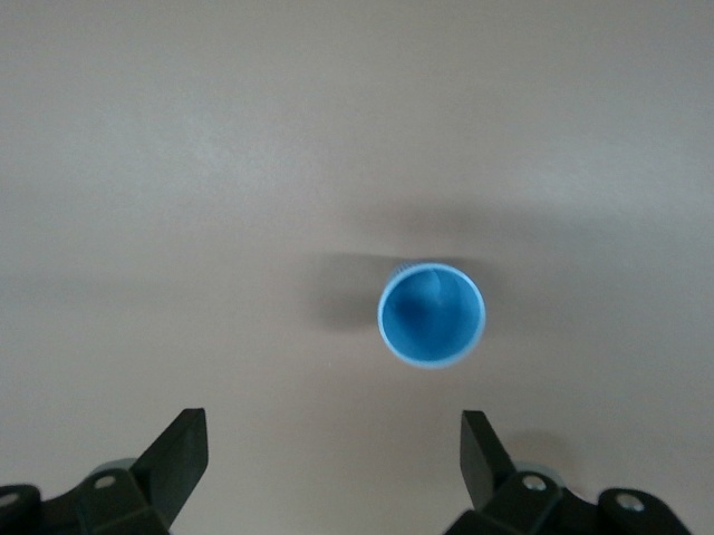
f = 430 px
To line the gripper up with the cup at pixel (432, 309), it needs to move 8.1 cm to the right.
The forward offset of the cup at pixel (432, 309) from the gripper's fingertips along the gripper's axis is 26.6 cm.
